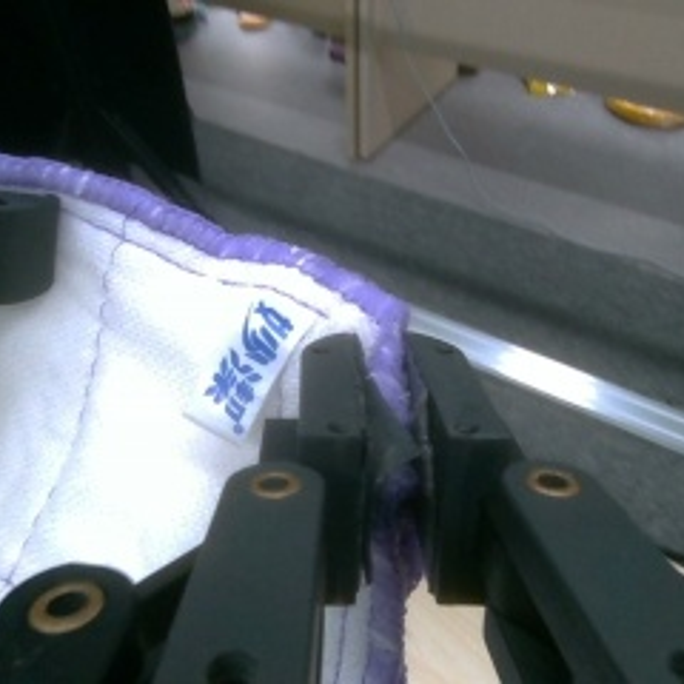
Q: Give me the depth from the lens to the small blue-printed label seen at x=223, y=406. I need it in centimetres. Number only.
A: 10.8
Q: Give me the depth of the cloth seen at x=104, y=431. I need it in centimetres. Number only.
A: 12.4
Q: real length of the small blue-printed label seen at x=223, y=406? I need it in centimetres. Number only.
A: 2.7
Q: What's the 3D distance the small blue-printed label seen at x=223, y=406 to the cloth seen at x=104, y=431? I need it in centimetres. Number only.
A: 3.2
